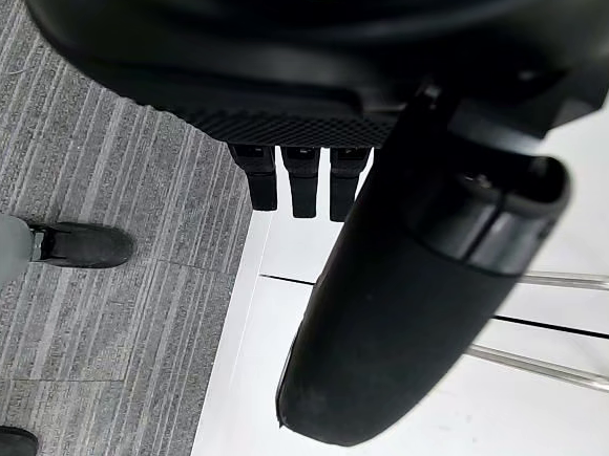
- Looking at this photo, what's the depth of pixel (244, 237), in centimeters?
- The camera is 67.8 cm from pixel (244, 237).
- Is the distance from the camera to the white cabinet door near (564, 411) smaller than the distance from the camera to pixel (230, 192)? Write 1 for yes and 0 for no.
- 1
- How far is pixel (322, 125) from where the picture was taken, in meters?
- It's roughly 0.078 m from the lens.
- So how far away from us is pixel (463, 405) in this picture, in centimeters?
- 24.7 cm or so.
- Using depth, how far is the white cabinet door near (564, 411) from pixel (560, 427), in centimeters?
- Around 1.1 cm, point to point.
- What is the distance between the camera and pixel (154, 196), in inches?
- Approximately 23.1 in.
